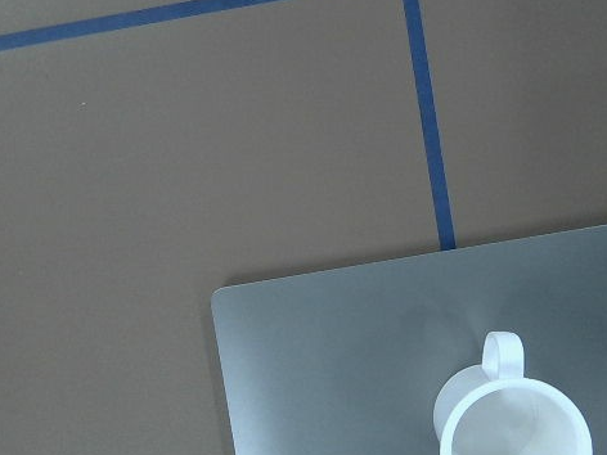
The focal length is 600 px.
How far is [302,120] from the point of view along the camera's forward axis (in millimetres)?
396

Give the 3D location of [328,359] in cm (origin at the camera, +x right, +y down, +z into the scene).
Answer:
(1.6, 8.5, 38.1)

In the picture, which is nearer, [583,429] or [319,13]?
[583,429]

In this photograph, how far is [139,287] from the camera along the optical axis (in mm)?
401

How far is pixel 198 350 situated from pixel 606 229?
10.78 inches

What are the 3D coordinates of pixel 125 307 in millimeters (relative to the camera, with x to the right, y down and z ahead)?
(-119, 54, 401)

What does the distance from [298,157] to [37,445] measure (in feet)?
0.861

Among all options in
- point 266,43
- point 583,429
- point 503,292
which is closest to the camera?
point 583,429

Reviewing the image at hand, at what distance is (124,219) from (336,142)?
15.0cm

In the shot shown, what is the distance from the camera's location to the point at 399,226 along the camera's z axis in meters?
0.389

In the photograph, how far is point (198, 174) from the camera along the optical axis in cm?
40.0

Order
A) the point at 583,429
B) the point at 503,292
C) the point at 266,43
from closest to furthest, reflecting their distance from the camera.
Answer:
the point at 583,429
the point at 503,292
the point at 266,43

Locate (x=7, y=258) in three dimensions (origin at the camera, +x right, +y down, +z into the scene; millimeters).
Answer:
(-199, 21, 408)

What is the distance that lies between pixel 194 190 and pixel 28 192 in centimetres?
11.2

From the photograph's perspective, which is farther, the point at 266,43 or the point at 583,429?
the point at 266,43

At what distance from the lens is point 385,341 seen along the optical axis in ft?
1.241

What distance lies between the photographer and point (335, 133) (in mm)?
394

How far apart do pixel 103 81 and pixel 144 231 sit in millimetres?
103

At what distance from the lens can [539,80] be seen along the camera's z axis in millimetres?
384

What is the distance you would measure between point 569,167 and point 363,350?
0.177m

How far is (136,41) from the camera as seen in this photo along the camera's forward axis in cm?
40.5

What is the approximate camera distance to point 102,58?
0.406 meters

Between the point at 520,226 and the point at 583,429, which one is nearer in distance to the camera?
the point at 583,429
